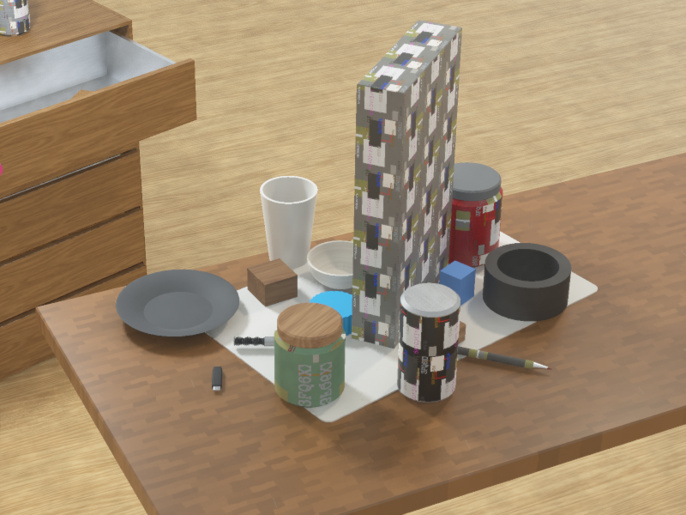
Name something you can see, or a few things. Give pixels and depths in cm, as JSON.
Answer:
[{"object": "plate", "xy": [177, 302], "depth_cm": 192.0}]

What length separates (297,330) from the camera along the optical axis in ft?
5.606

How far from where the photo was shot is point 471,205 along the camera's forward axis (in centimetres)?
195.4

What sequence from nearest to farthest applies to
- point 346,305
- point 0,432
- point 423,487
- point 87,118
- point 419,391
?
1. point 423,487
2. point 419,391
3. point 346,305
4. point 87,118
5. point 0,432

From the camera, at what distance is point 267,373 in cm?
180.3

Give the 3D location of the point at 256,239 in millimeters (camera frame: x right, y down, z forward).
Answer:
(-189, -39, 3455)

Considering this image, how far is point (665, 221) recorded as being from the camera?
2117 mm

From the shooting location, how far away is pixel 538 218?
2120mm

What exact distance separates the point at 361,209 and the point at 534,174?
2013 millimetres

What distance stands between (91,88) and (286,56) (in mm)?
1442

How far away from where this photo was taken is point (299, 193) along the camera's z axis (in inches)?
78.81

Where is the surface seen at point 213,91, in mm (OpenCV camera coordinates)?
(-336, -432, 4096)

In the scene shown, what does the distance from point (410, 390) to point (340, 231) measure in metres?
1.752

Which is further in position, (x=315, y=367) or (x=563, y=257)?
(x=563, y=257)

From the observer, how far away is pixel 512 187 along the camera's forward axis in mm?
3676

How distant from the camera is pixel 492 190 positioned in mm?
1957

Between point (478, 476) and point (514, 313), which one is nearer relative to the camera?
point (478, 476)

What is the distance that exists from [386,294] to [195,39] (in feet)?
8.821
